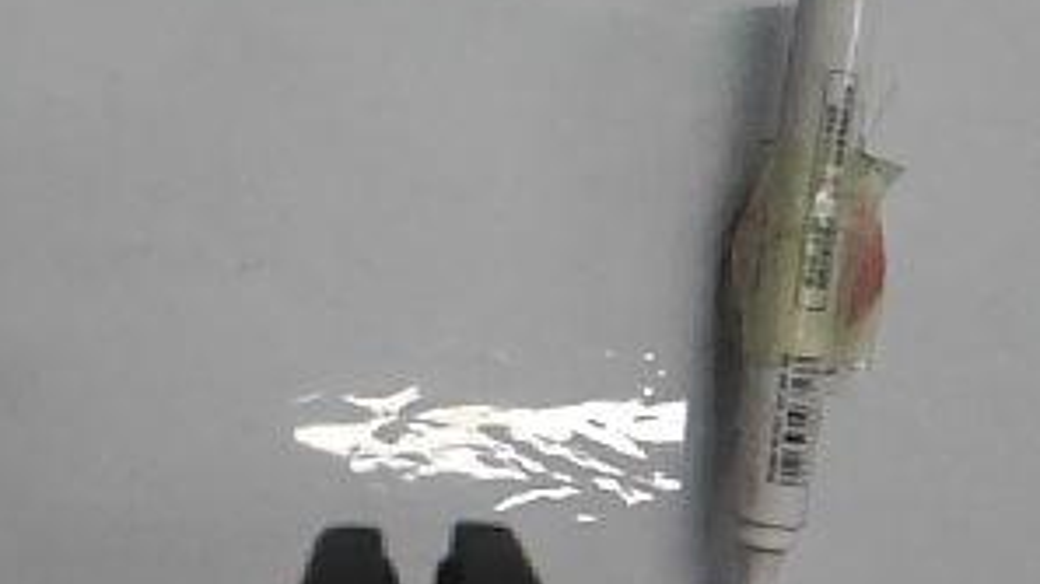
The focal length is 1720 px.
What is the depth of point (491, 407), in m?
0.328
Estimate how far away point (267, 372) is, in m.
0.323
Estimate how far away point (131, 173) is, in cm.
32.2
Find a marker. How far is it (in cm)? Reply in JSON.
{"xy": [810, 250], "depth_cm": 31.3}
